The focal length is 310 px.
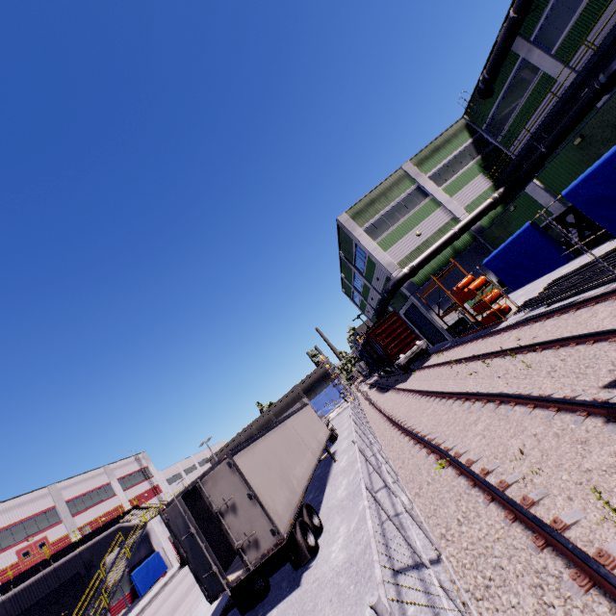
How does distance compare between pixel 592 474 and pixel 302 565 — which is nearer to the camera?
pixel 592 474

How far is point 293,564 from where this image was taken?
899cm

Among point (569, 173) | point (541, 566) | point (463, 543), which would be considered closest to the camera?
point (541, 566)

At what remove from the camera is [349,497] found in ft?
38.7

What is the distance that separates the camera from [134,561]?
103 feet

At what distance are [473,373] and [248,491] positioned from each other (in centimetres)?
940

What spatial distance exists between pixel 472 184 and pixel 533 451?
29.4 m

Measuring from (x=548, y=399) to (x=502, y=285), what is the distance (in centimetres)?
2354

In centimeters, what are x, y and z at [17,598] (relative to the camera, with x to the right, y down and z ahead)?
(-2454, 2454, 2605)

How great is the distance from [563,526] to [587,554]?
2.41ft

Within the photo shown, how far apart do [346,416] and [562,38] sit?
126 feet

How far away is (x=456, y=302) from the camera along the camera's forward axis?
66.2 ft

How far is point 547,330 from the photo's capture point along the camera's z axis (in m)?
10.1

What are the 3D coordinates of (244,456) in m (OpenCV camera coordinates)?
(-2.00, 4.73, 9.79)

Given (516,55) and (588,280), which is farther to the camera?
(516,55)

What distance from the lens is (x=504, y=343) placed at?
12.6 metres

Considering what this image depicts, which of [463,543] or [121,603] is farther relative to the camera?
[121,603]

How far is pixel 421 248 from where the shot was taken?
2783 cm

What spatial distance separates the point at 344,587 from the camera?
684 cm

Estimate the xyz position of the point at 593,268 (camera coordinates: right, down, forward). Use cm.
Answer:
(1186, -166, 1280)

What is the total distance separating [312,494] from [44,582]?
30966 mm

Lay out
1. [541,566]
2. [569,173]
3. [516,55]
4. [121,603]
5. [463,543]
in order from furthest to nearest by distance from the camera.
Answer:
1. [121,603]
2. [516,55]
3. [569,173]
4. [463,543]
5. [541,566]

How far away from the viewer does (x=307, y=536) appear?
989cm
